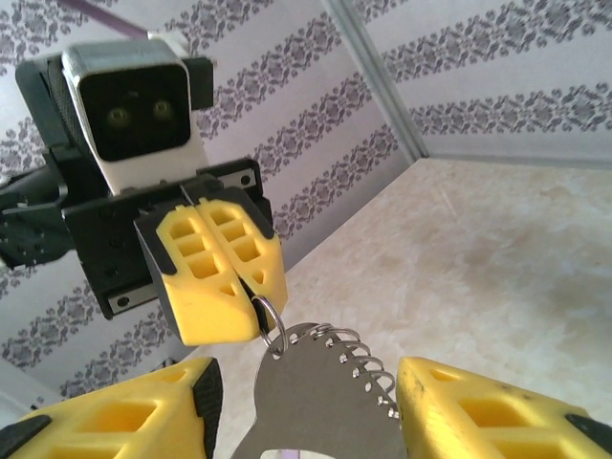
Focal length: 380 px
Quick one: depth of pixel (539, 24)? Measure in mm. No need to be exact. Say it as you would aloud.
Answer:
four hundred eighty-seven millimetres
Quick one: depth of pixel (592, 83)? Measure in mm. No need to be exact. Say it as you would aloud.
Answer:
four hundred eighty-two millimetres
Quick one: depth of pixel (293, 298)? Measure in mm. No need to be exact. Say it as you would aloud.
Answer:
seven hundred four millimetres
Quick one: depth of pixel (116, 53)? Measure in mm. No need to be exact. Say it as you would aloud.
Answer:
one hundred forty-six millimetres
